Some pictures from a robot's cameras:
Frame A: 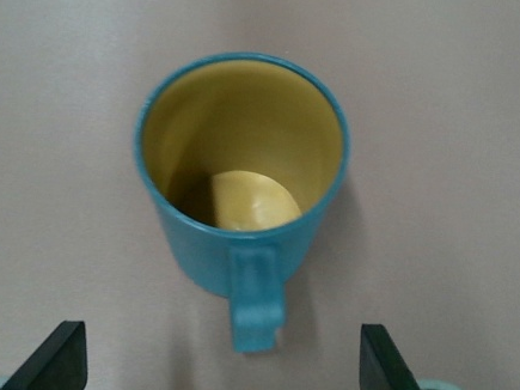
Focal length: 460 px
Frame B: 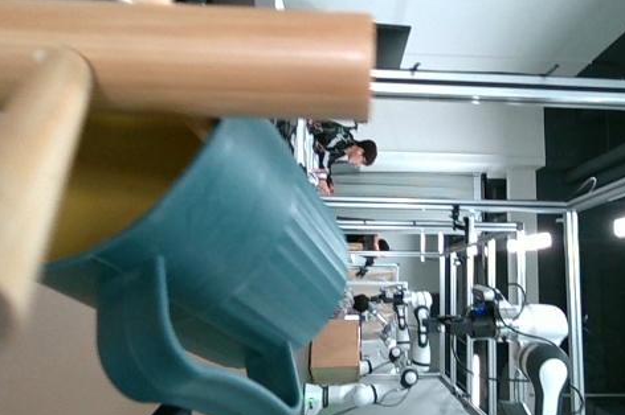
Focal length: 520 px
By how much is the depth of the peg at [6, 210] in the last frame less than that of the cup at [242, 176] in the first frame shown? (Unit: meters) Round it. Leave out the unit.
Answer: 0.18
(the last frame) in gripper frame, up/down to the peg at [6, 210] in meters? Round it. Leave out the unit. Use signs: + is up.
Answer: 0.07
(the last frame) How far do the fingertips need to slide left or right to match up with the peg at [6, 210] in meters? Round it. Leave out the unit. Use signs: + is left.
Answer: 0.05
